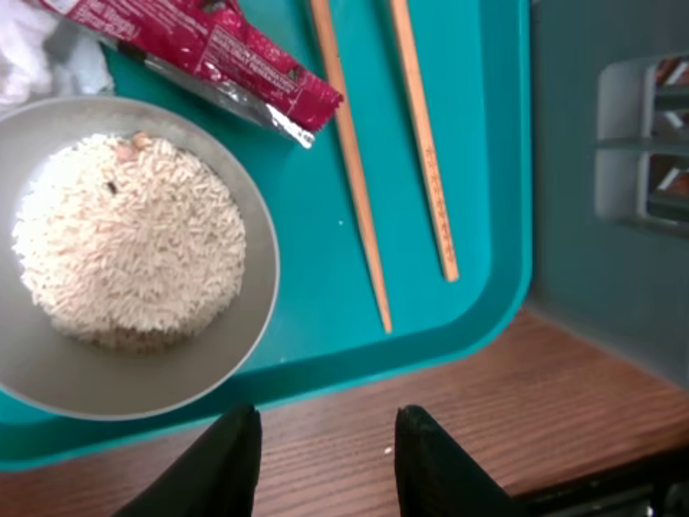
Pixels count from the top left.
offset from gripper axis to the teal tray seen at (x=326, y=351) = 0.2 centimeters to the left and 7.9 centimeters down.
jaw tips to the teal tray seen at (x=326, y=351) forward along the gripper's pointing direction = 12.9 centimeters.
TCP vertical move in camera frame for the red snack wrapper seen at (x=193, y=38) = Up.
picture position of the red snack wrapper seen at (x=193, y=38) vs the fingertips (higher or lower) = Higher.
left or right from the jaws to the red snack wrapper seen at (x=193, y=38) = Left.
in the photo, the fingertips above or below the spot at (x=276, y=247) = Below.
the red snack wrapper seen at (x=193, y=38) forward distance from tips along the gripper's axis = 10.7 centimeters.
